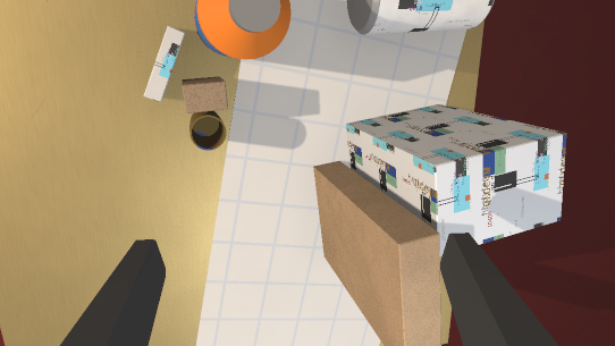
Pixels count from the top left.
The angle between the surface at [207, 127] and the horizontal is 1°.
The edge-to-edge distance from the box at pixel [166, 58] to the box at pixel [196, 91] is 11 millimetres.
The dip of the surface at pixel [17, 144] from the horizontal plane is 0°.
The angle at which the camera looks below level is 66°.
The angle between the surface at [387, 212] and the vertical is 0°.
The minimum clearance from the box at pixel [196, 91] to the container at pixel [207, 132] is 4 millimetres.
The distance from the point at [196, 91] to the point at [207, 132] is 71 millimetres.
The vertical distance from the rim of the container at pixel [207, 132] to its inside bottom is 47 millimetres.
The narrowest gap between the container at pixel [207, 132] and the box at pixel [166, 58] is 30 millimetres.
